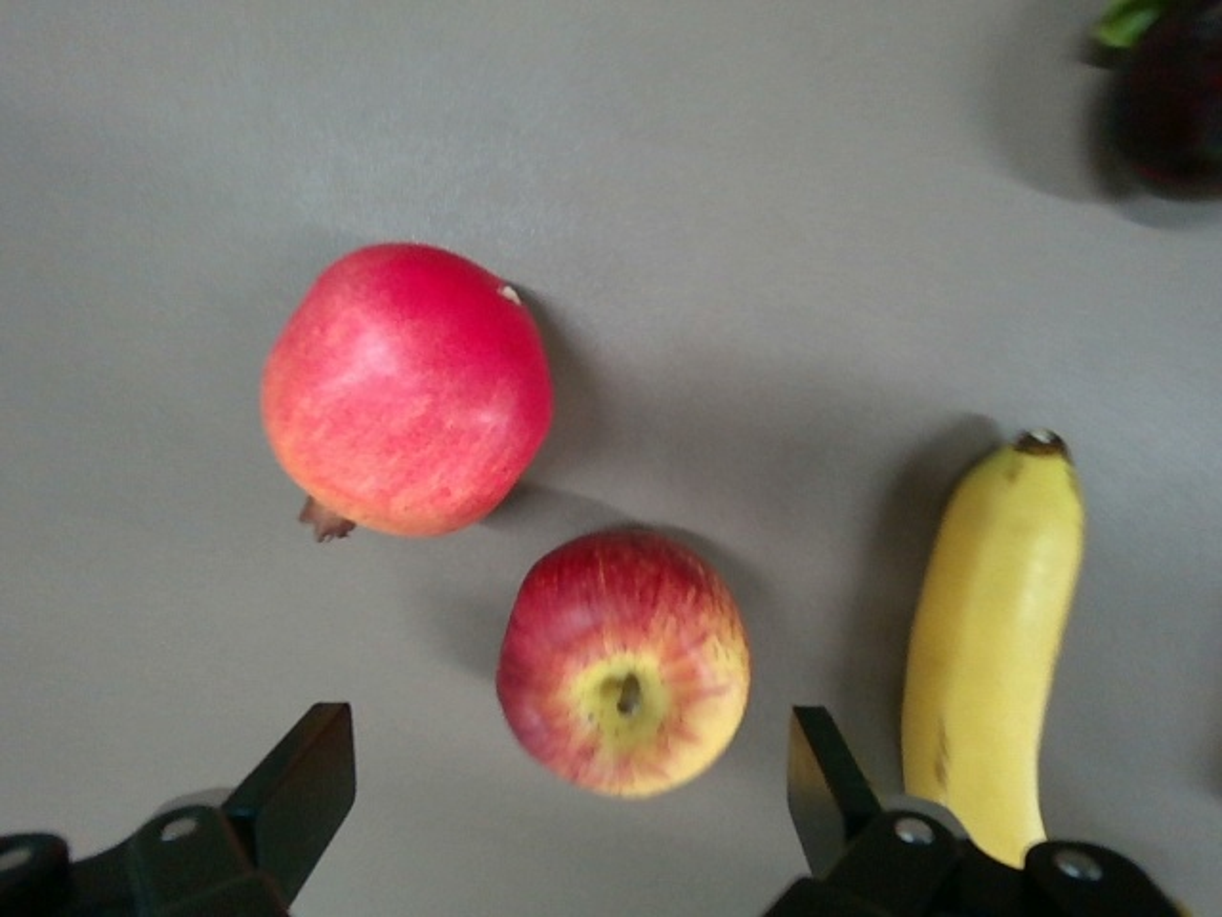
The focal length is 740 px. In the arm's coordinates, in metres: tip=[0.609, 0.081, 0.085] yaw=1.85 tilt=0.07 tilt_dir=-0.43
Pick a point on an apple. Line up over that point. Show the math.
Apple: at (623, 661)
Going straight down, the gripper lands at: (583, 685)
Gap right in the image ≈ 0.011 m
Gap up in the image ≈ 0.006 m
Image right, in the arm's axes = (cos(yaw), sin(yaw)) = (cos(1.85), sin(1.85)) = (-0.276, 0.961)
Image up, in the arm's axes = (-sin(yaw), cos(yaw)) = (-0.961, -0.276)
Move = gap right × image right + gap up × image up = 0.011 × (-0.276, 0.961) + 0.006 × (-0.961, -0.276) = (-0.009, 0.009) m
New position = tip + move = (0.609, 0.081) + (-0.009, 0.009) = (0.600, 0.090) m
Distance to move = √((-0.009)² + 0.009²) = 0.013 m
Lined up before moving (within 0.02 m)? 0.013 < 0.02, so yes
